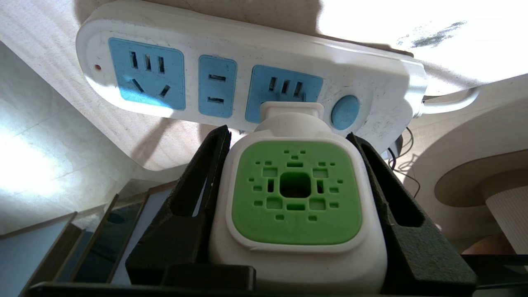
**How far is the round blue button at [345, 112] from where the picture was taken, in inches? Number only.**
5.9

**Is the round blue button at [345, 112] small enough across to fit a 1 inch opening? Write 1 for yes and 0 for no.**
1

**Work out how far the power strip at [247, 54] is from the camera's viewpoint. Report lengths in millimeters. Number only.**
132

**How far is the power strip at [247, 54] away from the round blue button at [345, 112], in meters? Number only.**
0.063

